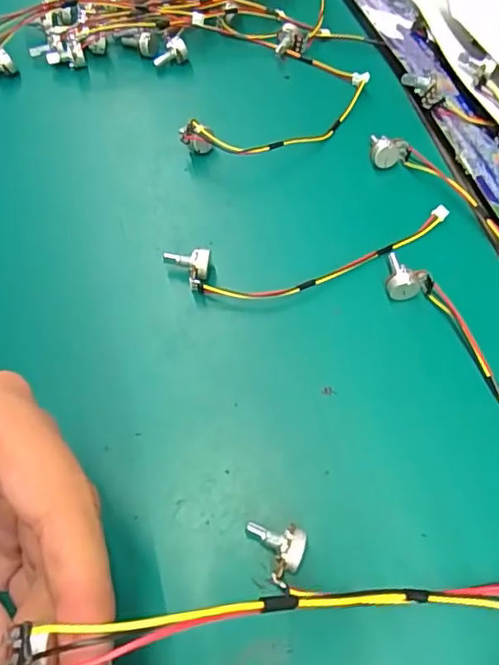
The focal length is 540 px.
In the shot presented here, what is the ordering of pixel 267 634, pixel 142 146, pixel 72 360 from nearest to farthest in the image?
pixel 267 634, pixel 72 360, pixel 142 146

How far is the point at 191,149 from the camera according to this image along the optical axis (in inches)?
12.90

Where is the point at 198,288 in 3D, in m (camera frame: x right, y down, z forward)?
(-0.027, -0.025, 0.286)

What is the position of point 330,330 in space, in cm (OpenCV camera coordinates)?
(4.2, -0.3, 28.4)

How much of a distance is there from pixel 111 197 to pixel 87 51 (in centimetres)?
12.4

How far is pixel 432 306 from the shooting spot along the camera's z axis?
0.930 feet

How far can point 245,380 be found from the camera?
0.271m

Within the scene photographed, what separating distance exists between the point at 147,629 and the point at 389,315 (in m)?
0.195

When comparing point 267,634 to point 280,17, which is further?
point 280,17

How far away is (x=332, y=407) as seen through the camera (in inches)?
10.56

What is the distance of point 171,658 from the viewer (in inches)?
9.08

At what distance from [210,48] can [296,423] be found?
271mm

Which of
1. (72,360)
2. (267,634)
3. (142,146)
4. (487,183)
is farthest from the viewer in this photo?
(142,146)

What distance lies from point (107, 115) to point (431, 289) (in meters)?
0.240

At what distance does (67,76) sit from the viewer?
36.4cm

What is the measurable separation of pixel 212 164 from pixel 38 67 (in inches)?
6.23

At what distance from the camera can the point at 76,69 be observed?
0.360 meters

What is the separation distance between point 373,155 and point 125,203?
0.152 meters

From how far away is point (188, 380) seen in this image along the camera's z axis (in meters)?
0.271

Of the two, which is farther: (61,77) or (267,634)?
(61,77)

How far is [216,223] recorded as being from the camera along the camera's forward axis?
0.312 metres

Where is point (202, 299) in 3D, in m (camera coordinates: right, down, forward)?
(-0.025, -0.019, 0.291)
